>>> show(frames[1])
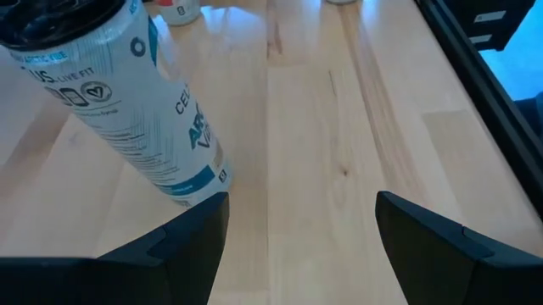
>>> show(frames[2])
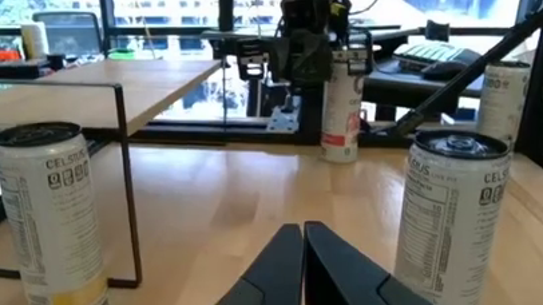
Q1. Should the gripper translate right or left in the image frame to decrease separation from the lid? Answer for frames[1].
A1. left

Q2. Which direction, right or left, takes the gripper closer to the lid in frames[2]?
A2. left

